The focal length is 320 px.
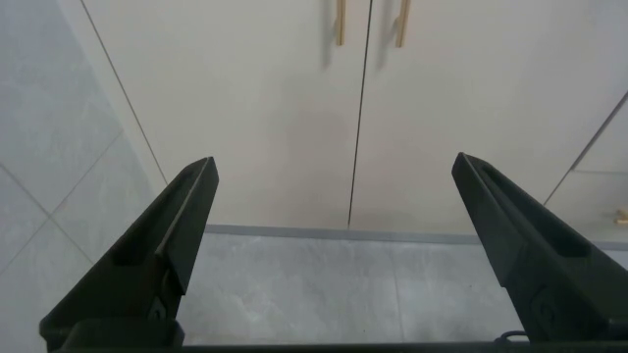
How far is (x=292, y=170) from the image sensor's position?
655mm

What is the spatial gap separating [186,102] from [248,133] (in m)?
0.119

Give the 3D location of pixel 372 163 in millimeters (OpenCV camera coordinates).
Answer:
(118, -32, 630)

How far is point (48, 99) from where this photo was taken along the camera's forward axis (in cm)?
44.6

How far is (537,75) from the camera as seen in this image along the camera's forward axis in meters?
0.484

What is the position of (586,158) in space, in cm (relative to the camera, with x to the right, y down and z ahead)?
(49.9, -3.9, 57.3)

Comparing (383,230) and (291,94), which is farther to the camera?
(383,230)

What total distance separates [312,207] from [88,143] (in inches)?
17.48

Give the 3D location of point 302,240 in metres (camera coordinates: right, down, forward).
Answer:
(-0.025, 0.161, 0.844)

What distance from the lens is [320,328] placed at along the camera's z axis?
69.9cm

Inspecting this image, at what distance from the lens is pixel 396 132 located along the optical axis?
0.577 m

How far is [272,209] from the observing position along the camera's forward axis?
75.3 cm

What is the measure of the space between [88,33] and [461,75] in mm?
580

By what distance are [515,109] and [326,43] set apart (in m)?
0.333

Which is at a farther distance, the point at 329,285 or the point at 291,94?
the point at 329,285

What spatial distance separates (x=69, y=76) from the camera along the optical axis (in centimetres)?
48.0

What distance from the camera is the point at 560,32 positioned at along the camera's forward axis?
43.9 centimetres

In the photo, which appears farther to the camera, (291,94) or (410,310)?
(410,310)

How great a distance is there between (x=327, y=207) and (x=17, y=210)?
0.527 metres

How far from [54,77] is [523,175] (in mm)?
817

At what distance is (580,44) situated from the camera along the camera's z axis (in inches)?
17.59
